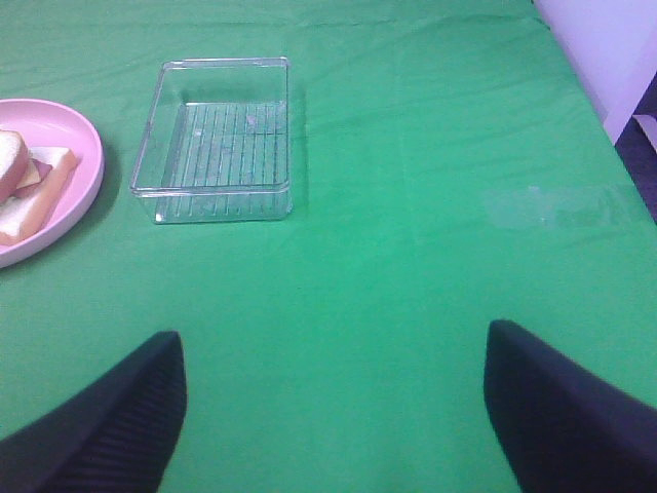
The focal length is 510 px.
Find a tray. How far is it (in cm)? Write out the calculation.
Position in the image: (218, 139)
Edges: (142, 142), (290, 139)
Size in the image = sqrt((290 - 142)^2 + (142 - 139)^2) = 148 px
Actual size: about 14.5 cm
Distance from the camera = focal length * actual size / size in the image = 510 * 14.5 / 148 = 50.0 cm
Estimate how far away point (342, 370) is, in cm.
37.3
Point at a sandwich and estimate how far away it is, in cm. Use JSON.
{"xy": [26, 189], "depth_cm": 44.5}
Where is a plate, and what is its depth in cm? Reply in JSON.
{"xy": [77, 154], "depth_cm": 50.6}
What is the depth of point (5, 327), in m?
0.39
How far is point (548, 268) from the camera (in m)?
0.43
